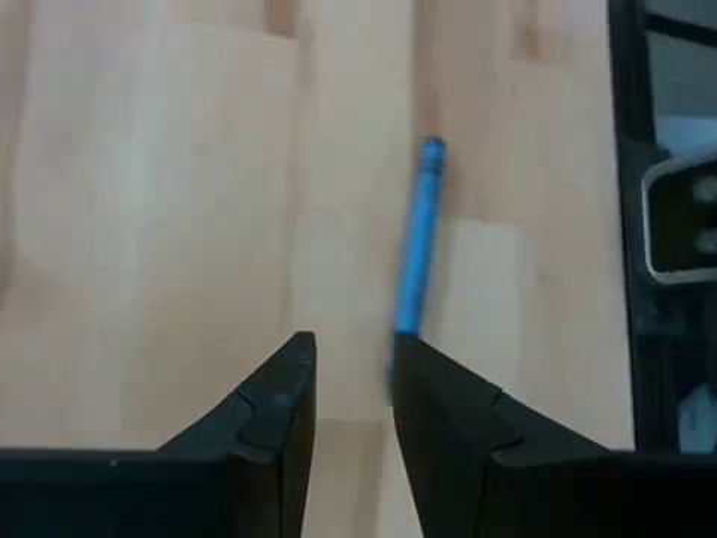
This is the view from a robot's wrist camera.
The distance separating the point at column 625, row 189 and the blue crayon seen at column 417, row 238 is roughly 10.2 cm.
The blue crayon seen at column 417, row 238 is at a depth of 16.6 cm.
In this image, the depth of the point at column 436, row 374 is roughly 8.4 cm.
